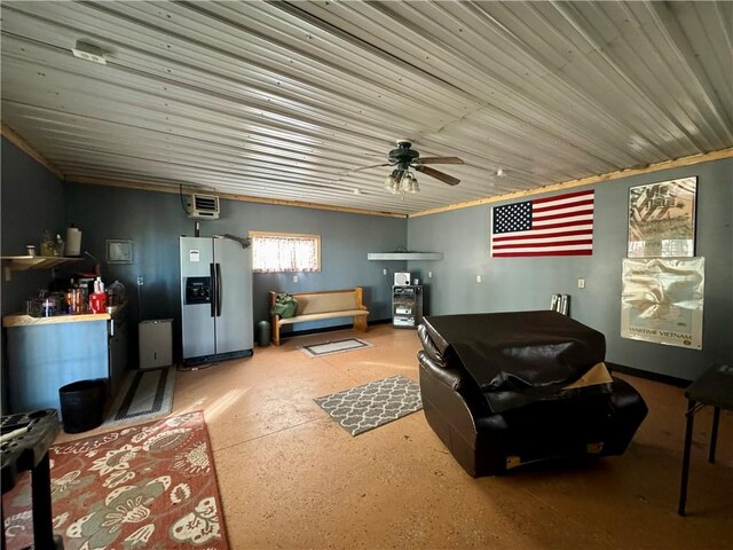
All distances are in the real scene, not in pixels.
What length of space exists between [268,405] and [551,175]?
14.9 feet

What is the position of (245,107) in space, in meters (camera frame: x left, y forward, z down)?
(0.90, 2.24, -1.26)

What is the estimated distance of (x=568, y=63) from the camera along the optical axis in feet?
5.87

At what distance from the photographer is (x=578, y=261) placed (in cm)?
432

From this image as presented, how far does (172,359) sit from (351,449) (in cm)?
328

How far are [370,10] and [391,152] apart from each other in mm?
1499

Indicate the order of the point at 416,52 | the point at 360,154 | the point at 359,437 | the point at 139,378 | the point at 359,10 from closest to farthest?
the point at 359,10 → the point at 416,52 → the point at 359,437 → the point at 360,154 → the point at 139,378

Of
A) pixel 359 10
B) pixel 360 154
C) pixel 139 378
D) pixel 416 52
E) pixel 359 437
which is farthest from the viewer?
pixel 139 378

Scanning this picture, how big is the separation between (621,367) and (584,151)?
2.84m

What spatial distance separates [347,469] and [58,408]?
2.65 meters

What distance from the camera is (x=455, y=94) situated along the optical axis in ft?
6.86

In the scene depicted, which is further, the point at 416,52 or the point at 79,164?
the point at 79,164

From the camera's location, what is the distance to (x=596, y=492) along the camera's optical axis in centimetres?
191

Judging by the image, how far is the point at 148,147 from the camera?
2.98 metres

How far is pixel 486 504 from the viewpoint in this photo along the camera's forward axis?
182 centimetres

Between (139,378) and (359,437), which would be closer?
(359,437)

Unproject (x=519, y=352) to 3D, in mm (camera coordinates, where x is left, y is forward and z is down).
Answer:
(-998, 1952, 504)

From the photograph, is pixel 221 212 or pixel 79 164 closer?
pixel 79 164

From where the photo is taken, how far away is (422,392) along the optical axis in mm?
2582

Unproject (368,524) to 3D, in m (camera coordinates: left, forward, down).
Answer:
(-0.01, 1.69, 1.41)

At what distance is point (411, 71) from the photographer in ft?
6.05

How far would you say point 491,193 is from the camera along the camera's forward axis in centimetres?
504

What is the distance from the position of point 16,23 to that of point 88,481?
2.66m
